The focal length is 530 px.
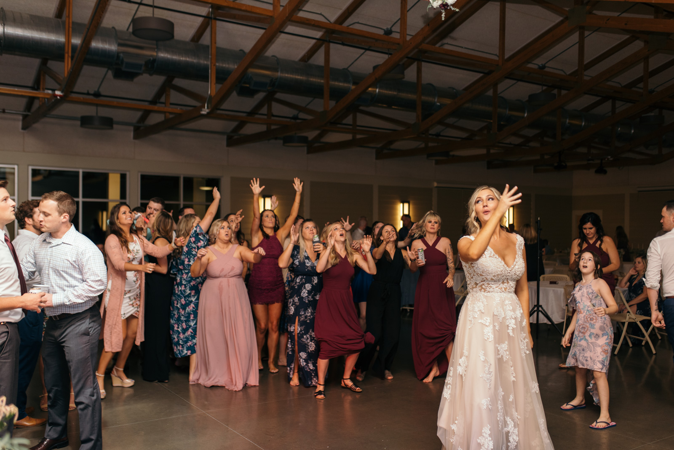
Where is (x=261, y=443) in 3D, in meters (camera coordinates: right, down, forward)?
(-0.50, 1.45, 3.53)

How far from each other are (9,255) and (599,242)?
17.1 ft

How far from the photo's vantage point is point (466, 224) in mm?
3242

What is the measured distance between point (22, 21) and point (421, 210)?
10.9m

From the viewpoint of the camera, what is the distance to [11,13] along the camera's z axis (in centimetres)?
651

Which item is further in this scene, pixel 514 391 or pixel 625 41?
pixel 625 41

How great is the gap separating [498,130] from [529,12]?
3365 millimetres

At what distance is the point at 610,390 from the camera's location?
481cm

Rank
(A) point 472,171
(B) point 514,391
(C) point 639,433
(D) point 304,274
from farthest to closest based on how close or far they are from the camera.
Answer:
(A) point 472,171
(D) point 304,274
(C) point 639,433
(B) point 514,391

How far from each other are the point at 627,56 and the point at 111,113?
409 inches

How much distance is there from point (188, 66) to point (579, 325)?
20.3 feet

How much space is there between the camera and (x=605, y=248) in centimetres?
548

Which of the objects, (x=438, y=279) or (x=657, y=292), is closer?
(x=657, y=292)

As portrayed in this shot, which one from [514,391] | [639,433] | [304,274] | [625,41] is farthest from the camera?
[625,41]

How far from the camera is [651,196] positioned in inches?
635

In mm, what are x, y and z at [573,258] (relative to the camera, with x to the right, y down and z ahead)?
(2470, 350, 5570)

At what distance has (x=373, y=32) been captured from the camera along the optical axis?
29.4ft

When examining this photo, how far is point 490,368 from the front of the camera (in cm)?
294

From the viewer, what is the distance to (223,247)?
4945mm

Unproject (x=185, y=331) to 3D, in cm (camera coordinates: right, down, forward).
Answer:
(-144, 102, 506)

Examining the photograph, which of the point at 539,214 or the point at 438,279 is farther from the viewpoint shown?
the point at 539,214

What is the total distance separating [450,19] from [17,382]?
26.3ft

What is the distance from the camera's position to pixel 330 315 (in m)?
4.70
